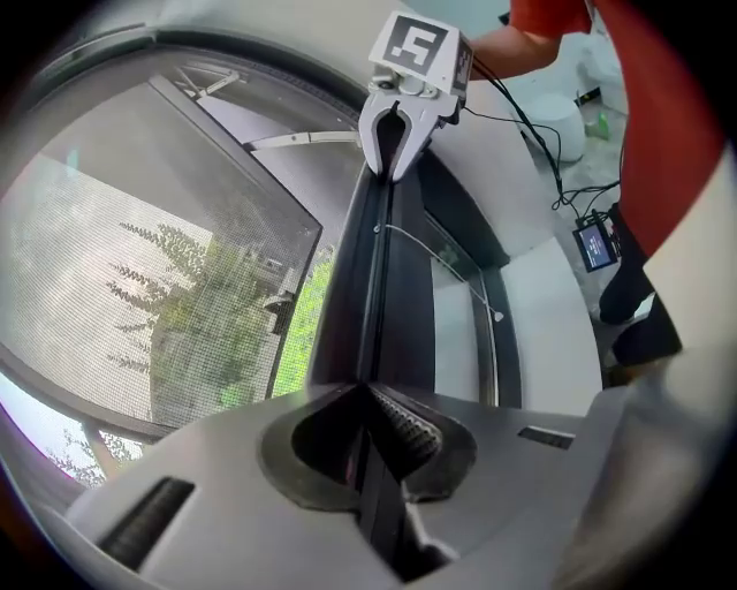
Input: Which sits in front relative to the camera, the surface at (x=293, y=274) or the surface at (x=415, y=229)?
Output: The surface at (x=415, y=229)
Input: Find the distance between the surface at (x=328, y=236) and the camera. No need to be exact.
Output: Roughly 614mm
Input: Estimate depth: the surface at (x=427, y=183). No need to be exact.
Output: Roughly 446mm
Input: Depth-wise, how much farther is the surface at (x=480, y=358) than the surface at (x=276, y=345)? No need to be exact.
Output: Roughly 186mm
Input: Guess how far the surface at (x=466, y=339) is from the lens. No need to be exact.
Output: Roughly 623mm
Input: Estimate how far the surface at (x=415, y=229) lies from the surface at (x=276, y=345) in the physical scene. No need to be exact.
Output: Roughly 398mm
